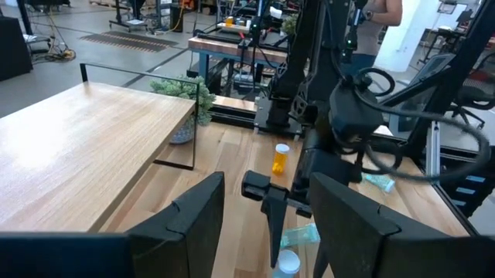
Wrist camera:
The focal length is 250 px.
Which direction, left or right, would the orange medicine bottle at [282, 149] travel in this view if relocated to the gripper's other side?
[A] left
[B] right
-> [A]
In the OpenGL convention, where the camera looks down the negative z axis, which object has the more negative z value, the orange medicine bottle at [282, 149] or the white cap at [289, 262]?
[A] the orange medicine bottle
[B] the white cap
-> [A]
